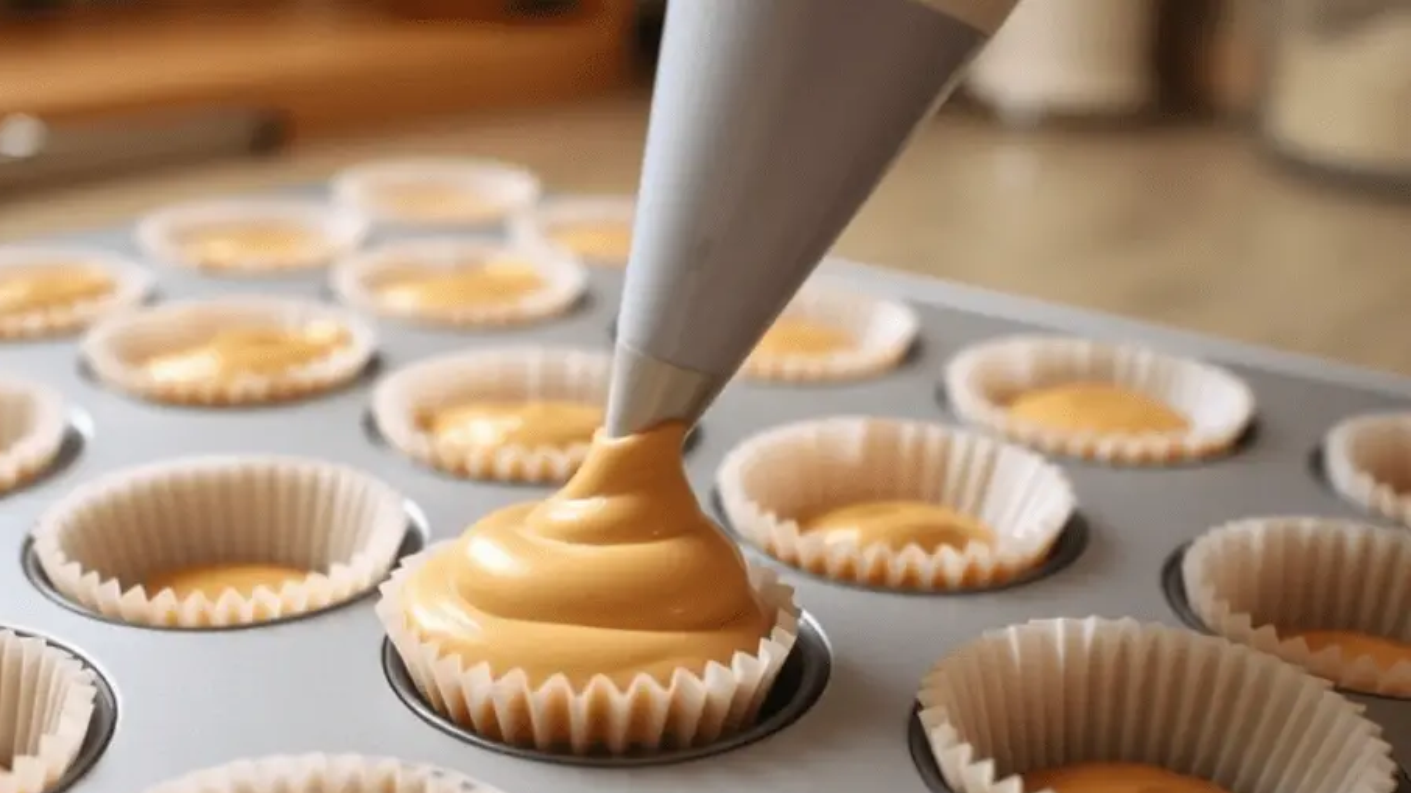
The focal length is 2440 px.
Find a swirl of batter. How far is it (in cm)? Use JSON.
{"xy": [597, 578], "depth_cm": 36.6}
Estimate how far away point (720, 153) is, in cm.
32.6
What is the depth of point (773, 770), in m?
0.36
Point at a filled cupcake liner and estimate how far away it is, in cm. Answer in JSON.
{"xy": [1157, 728], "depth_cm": 39.0}
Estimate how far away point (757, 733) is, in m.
0.37
